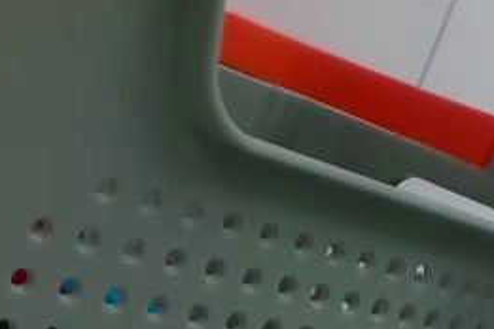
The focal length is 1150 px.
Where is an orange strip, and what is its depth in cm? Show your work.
Pixel: (265, 53)
Edge pixels: (354, 113), (370, 71)
Apparent span = √((370 - 354)² + (113 - 71)²) = 45 px
Actual span ≈ 2.1 cm
Depth = focal length × actual span / apparent span = 1150 × 2.1 / 45 = 53.7 cm
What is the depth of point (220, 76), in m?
0.519
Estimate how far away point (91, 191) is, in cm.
21.1
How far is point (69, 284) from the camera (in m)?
0.216
